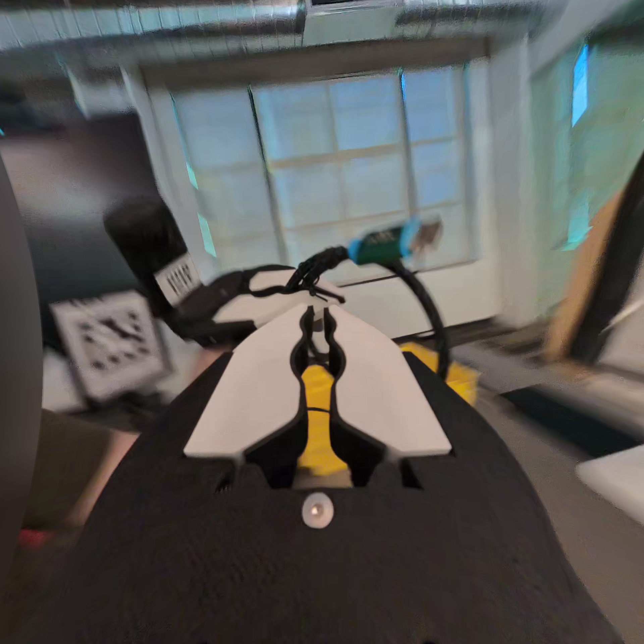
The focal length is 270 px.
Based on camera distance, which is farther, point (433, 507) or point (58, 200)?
point (58, 200)

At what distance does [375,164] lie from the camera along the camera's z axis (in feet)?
9.463

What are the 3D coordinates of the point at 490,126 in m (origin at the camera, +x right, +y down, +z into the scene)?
(1.821, -2.107, 2.913)

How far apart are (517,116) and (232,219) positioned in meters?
2.965

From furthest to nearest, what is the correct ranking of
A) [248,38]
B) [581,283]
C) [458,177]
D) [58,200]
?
[458,177], [248,38], [58,200], [581,283]

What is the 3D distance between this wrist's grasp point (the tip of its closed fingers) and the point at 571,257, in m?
4.567

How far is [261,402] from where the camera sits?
7.6cm

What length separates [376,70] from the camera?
267.1cm

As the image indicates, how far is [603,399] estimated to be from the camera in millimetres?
482

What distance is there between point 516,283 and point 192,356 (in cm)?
351.8

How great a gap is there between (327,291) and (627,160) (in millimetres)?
5293

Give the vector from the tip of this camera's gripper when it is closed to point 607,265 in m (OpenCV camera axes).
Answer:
(0.344, -0.061, 0.179)

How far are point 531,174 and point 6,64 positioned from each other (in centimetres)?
443.8

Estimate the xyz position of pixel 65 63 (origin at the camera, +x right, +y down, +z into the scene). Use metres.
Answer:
(-1.752, -1.770, 1.848)

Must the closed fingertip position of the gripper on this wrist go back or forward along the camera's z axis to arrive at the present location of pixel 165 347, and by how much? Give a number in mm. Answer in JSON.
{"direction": "forward", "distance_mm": 741}

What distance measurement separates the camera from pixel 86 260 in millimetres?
1254

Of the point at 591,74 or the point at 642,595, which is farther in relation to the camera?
the point at 591,74

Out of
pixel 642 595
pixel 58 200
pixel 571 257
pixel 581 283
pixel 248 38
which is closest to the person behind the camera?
pixel 642 595

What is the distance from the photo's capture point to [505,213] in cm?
295.7

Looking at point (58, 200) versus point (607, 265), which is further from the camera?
point (58, 200)

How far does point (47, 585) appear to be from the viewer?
295 millimetres

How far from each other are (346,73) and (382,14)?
824mm

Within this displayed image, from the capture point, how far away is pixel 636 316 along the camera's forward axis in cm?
29.1

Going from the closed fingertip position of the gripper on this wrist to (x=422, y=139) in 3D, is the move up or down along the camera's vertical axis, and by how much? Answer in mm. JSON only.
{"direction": "up", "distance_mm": 1967}

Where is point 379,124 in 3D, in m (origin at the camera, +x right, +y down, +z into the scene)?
(0.597, -2.057, 2.820)

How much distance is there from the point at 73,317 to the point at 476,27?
11.103ft

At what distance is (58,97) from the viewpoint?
6.811ft
